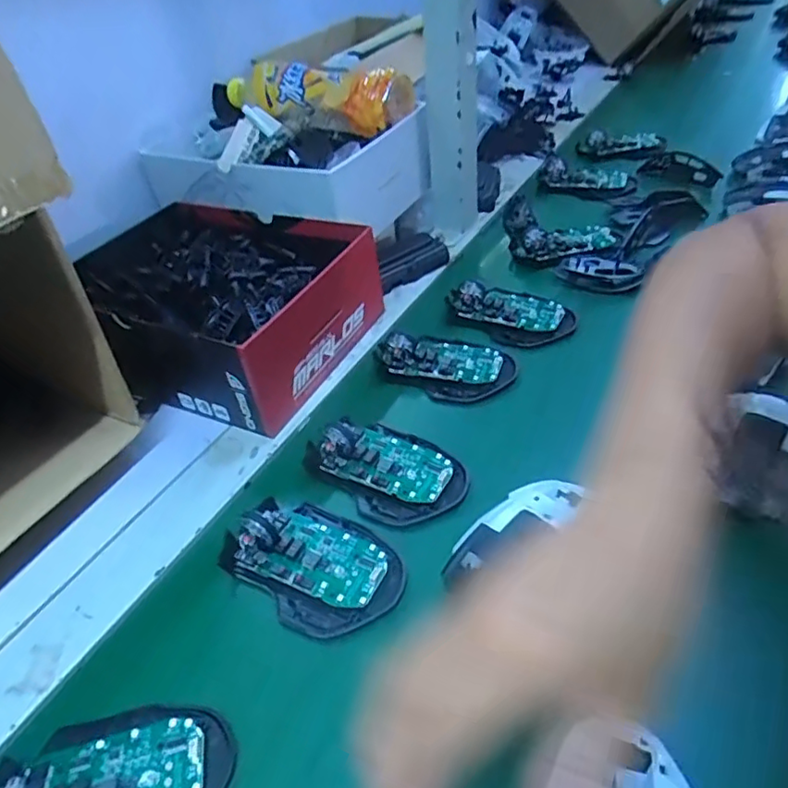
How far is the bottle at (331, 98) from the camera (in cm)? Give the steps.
Opposite edges: (224, 94), (415, 106)
Actual size ≈ 20.1 cm
Size in pixels = √((415 - 224)² + (106 - 94)²) = 191 px
Focal length ≈ 600 px
Distance = focal length · actual size / size in pixels = 600 · 20.1 / 191 = 63.1 cm
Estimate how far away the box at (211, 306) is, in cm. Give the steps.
Opposite edges: (87, 297), (383, 297)
Actual size ≈ 26.7 cm
Size in pixels = 383 - 87 = 296 px
Distance = focal length · actual size / size in pixels = 600 · 26.7 / 296 = 54.1 cm
